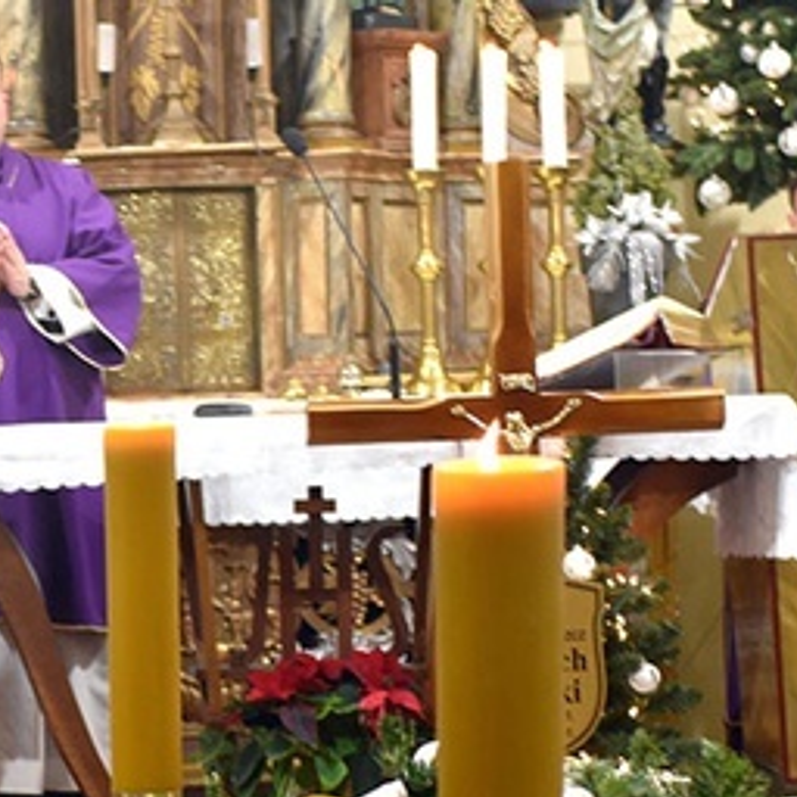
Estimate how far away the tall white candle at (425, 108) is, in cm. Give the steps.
Edge pixels: (423, 44), (424, 173)
True span ≈ 30.8 cm
Span in pixels = √((424 - 423)² + (173 - 44)²) = 129 px
Focal length ≈ 2710 px
Distance = focal length · true span / span in pixels = 2710 · 30.8 / 129 = 647.0 cm
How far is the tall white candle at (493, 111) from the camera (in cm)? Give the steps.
Edge pixels: (493, 43), (493, 164)
True span ≈ 27.2 cm
Span in pixels = 164 - 43 = 121 px
Distance = focal length · true span / span in pixels = 2710 · 27.2 / 121 = 609.2 cm
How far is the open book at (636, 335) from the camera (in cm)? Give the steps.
Edge pixels: (536, 382), (705, 315)
True span ≈ 37.6 cm
Span in pixels = √((705 - 536)² + (382 - 315)²) = 182 px
Distance = focal length · true span / span in pixels = 2710 · 37.6 / 182 = 559.9 cm
